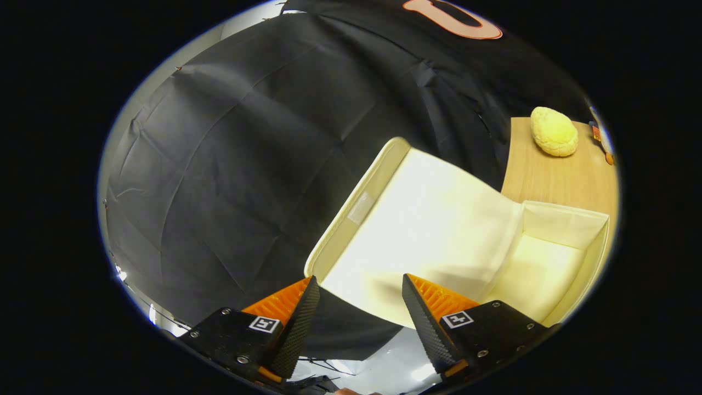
Prompt: Along the viewing direction, how far away is point column 499, row 162? (Unit: cm) A rough figure will do.
Response: 77 centimeters

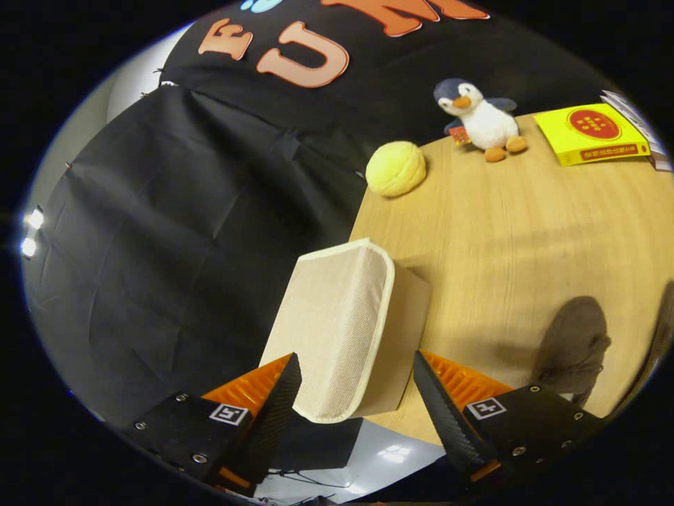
Prompt: Along the viewing direction, how far away is the beige fabric storage box at column 347, row 323? (Unit: cm) A rough figure will do.
Response: 24 centimeters

